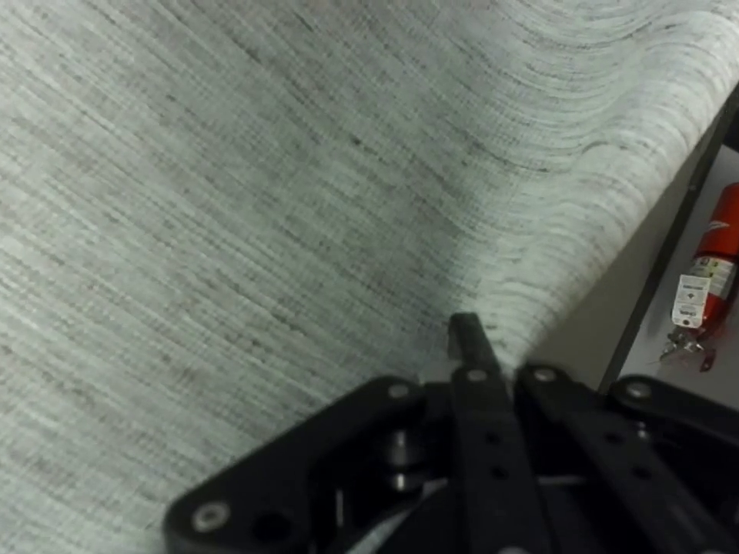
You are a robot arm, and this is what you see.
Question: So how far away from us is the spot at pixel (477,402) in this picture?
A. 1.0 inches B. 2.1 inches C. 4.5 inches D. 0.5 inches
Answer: C

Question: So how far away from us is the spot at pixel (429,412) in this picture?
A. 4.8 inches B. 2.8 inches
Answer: A

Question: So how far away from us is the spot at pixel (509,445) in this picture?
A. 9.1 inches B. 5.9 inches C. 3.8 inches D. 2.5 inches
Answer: C

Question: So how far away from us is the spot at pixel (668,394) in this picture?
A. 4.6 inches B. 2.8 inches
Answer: A

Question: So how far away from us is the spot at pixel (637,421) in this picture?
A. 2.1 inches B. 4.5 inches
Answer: B

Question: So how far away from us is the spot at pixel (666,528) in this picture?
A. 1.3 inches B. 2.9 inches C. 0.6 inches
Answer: B

